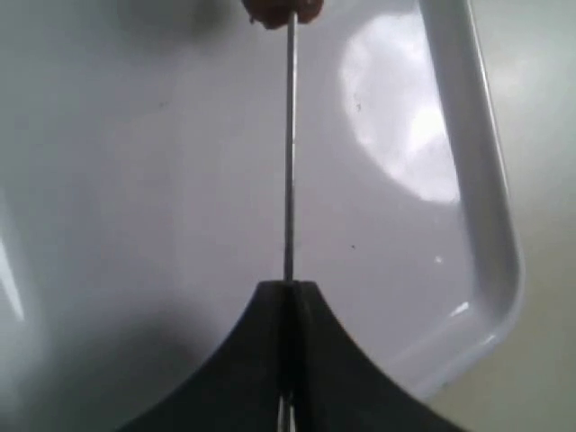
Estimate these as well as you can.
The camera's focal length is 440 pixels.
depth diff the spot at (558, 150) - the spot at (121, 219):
4.6 inches
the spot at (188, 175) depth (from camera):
5.0 inches
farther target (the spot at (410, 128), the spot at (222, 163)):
the spot at (410, 128)
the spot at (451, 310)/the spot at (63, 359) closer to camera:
the spot at (63, 359)
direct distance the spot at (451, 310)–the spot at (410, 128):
3.0 inches
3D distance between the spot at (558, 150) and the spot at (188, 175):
7.9 inches
